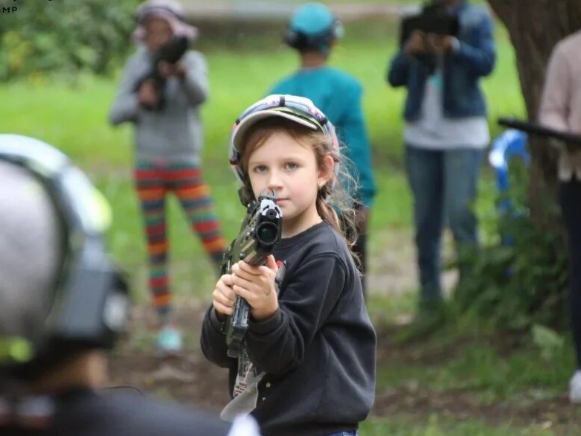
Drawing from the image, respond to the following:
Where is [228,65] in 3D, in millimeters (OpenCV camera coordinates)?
(-1068, -2632, 40842)

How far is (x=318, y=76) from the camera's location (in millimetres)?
12115

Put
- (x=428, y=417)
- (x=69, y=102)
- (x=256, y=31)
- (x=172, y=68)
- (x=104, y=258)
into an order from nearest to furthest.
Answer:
(x=104, y=258) < (x=428, y=417) < (x=172, y=68) < (x=69, y=102) < (x=256, y=31)

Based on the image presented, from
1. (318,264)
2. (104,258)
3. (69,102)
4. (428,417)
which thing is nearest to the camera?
(104,258)

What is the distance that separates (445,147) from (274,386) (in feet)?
25.1

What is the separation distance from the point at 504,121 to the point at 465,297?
3.08 meters

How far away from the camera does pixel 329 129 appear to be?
5902 mm

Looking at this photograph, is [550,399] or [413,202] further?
[413,202]

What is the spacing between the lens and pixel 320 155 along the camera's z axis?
19.1ft

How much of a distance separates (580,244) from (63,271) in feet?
26.2

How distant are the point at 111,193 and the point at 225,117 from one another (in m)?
8.38

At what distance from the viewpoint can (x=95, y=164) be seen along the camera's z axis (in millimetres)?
24522

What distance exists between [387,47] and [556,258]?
110 ft

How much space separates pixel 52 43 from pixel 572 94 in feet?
84.4

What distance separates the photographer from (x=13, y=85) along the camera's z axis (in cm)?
3445

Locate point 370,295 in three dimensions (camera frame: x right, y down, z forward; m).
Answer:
(0.54, 0.53, 15.98)

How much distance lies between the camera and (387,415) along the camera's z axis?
1100cm

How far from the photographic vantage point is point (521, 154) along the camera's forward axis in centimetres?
1374

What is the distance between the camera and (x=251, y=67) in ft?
132

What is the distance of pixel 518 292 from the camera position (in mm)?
12739

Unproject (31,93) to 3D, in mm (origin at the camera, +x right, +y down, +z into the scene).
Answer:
(-3553, -1710, 32415)

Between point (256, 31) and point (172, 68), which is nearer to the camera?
point (172, 68)

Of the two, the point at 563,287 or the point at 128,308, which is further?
the point at 563,287
